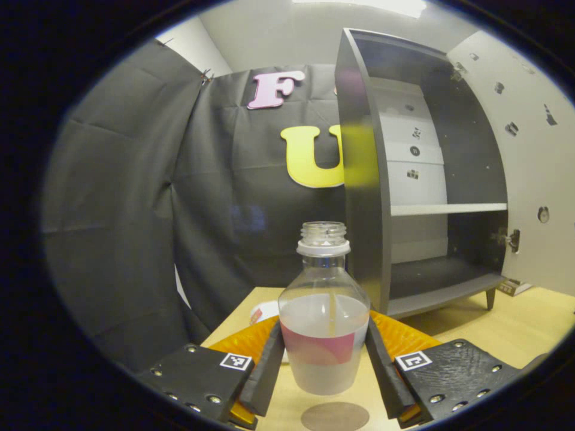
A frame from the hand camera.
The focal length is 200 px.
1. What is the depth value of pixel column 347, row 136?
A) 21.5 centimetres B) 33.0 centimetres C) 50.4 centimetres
C
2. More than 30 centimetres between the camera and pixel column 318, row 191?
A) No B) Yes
B
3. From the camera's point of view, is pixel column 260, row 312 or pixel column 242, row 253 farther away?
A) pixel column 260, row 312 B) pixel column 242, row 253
B
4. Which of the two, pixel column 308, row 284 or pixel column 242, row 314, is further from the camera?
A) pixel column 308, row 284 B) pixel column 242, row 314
B
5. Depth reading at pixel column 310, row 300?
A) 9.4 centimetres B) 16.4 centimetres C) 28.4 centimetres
A
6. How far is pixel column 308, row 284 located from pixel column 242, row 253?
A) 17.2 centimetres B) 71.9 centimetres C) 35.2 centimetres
B
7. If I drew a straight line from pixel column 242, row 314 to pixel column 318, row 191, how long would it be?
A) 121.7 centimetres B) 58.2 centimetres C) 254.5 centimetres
B
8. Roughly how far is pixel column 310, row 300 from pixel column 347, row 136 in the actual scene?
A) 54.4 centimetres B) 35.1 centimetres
A
